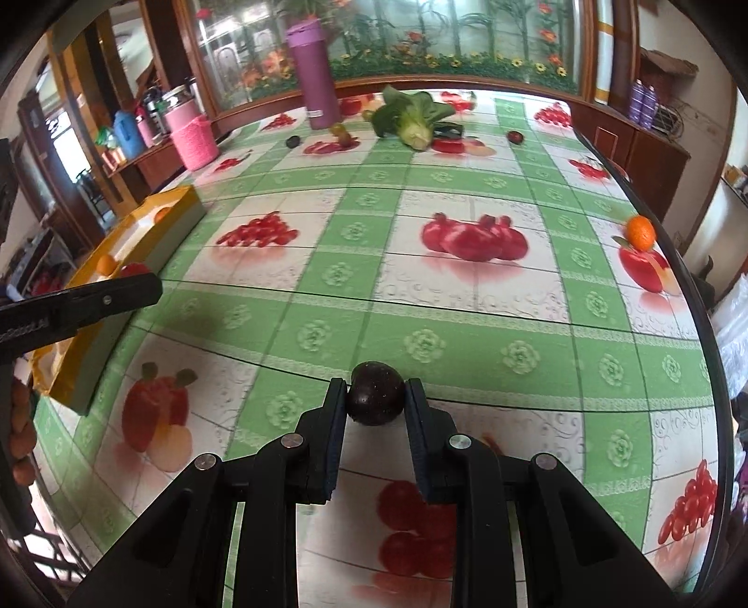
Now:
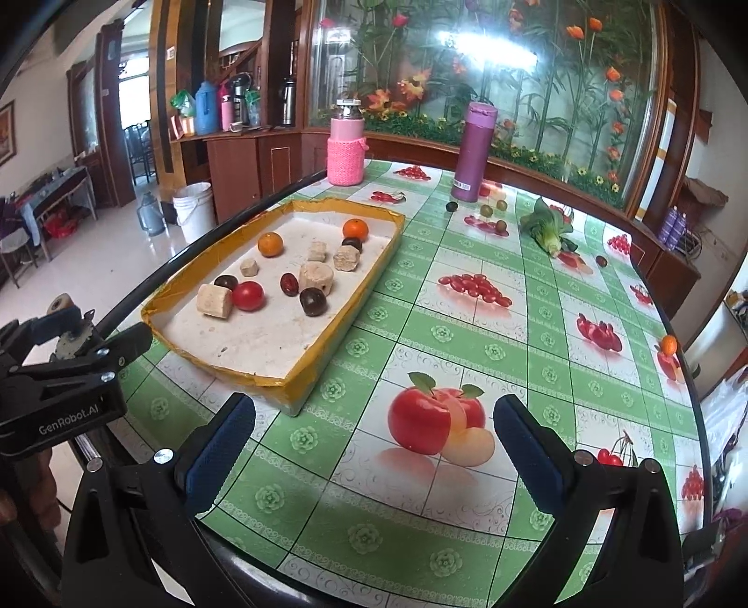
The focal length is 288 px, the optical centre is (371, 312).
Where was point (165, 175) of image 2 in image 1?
[118, 205]
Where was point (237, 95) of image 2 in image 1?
[152, 110]
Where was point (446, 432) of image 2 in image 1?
[153, 429]
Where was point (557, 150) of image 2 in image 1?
[483, 48]
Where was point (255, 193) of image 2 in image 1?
hidden
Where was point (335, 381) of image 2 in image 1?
[104, 383]
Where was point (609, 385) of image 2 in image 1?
[471, 332]
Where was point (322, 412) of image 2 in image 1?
[96, 410]
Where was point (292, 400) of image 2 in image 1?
[66, 404]
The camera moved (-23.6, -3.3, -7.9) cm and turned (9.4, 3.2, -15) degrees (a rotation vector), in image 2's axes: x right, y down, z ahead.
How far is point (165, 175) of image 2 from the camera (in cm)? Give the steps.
Same point in image 1: (118, 205)
Lens distortion: too large to triangulate
Estimated depth ≈ 165.0 cm
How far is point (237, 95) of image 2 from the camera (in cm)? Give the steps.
Same point in image 1: (152, 110)
Lens distortion: too large to triangulate
Estimated depth ≈ 125.4 cm
